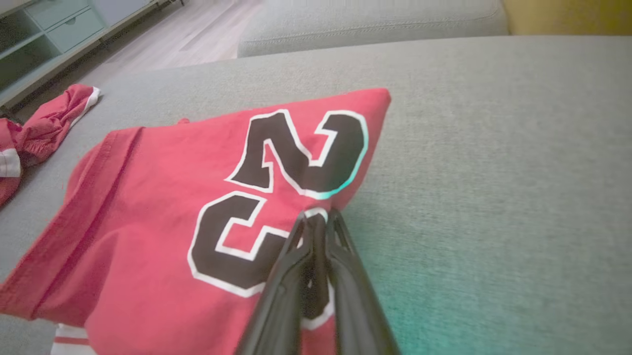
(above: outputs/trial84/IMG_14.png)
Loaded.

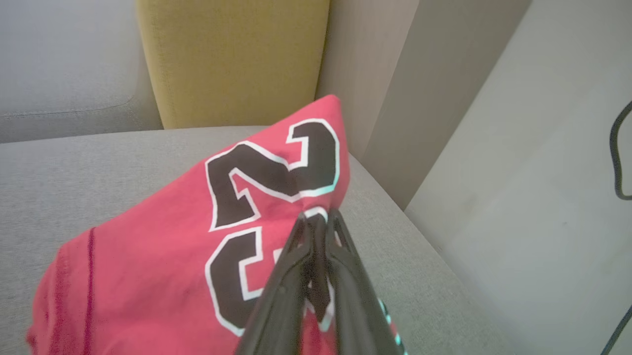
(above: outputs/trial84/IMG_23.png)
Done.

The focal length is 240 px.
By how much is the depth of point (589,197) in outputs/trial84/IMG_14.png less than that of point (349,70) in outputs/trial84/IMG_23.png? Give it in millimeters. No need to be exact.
308 mm
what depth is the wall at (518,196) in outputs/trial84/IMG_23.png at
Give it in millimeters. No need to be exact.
411 mm
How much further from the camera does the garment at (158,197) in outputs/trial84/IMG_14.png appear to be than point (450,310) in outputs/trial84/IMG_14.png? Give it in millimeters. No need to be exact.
30 mm
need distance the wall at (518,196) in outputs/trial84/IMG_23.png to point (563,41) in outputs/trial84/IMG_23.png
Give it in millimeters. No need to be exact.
242 mm
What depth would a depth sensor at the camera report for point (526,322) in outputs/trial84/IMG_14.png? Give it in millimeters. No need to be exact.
108 mm
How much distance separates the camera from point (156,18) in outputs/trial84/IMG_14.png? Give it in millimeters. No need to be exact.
2323 mm
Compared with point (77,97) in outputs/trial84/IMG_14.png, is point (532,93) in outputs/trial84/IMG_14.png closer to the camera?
yep
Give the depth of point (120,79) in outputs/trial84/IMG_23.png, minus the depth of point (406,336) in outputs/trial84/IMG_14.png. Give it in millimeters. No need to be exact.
366 mm
